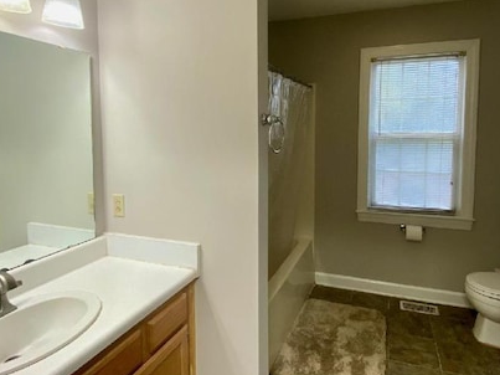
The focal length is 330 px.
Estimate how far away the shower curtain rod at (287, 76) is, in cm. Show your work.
Opposite edges: (267, 66), (311, 89)
True size ≈ 34.8 cm
Size in the image = √((311 − 267)² + (89 − 66)²) = 50 px
Depth = focal length × true size ÷ size in the image = 330 × 34.8 ÷ 50 = 229.7 cm
